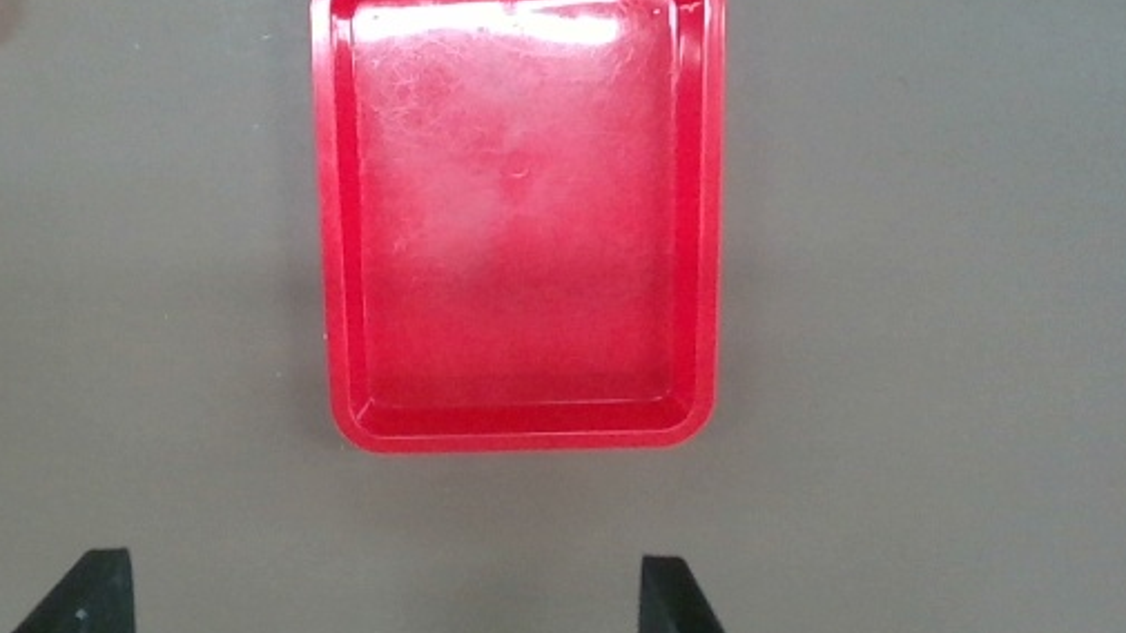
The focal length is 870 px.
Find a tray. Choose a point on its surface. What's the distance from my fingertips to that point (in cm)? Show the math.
Where the fingertips would meet: pixel (394, 573), depth ≈ 16.4 cm
Tray: pixel (522, 101), depth ≈ 58.1 cm
Ahead = object depth − fingertip depth = 58.1 − 16.4 = 41.7 cm
Right of the fingertips ≈ 5.9 cm
Down from the fingertips ≈ -16.6 cm
Straight-line distance = √(ahead² + right² + down²) = √(41.7² + 5.9² + (-16.6)²) = 45.3 cm
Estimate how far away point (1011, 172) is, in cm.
58.8
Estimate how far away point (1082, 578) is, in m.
0.640
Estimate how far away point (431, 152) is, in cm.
58.9
